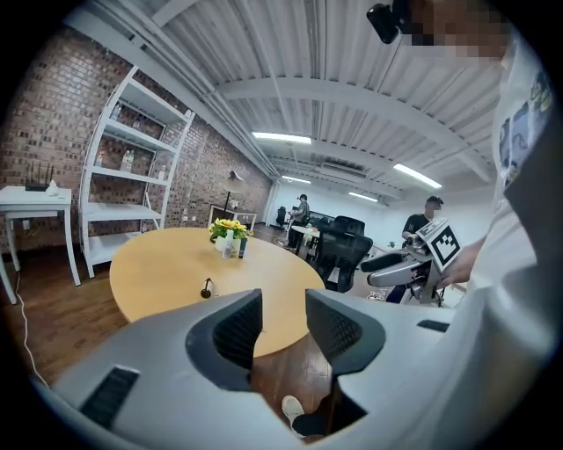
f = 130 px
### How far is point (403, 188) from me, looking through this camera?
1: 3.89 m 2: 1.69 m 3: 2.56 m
1

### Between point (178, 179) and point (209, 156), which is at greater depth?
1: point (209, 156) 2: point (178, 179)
1

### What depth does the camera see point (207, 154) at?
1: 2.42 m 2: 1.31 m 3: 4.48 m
1

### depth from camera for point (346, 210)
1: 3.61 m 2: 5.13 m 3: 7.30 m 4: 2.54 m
2

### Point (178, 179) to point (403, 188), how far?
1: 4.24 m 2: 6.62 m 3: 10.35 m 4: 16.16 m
2

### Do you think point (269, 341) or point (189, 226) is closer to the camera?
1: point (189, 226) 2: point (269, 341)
2

